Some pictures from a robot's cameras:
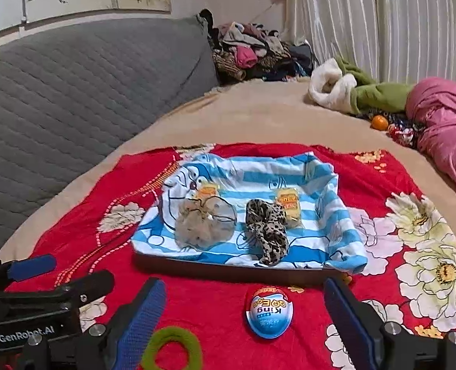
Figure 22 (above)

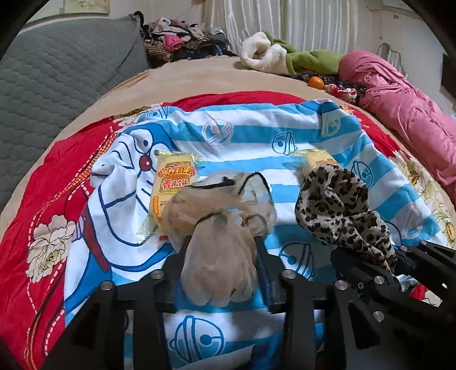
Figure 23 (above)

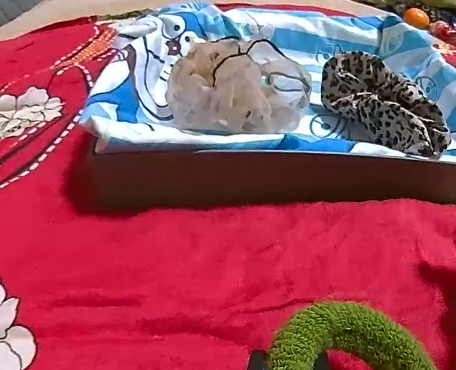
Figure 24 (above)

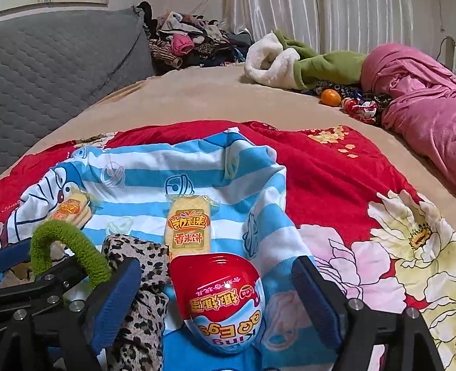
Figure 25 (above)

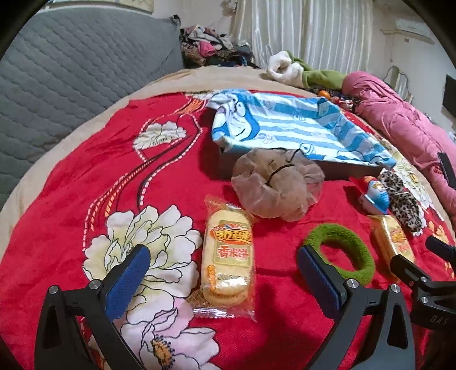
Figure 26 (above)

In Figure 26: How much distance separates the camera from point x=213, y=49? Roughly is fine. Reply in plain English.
1279 millimeters or so.
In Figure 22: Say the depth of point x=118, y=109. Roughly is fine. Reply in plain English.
Roughly 931 millimeters.
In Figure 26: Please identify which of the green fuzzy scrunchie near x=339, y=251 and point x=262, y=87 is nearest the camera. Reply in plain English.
Pretty sure it's the green fuzzy scrunchie near x=339, y=251.
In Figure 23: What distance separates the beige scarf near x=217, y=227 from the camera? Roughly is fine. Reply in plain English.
97 millimeters, roughly.
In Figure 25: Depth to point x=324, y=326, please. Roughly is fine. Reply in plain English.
Maybe 66 millimeters.
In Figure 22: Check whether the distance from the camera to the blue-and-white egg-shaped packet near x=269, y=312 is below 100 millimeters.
No
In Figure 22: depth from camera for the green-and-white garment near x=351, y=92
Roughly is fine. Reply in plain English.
The depth is 852 millimeters.
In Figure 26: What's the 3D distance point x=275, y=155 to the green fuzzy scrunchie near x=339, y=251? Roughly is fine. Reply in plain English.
Straight line: 121 millimeters.
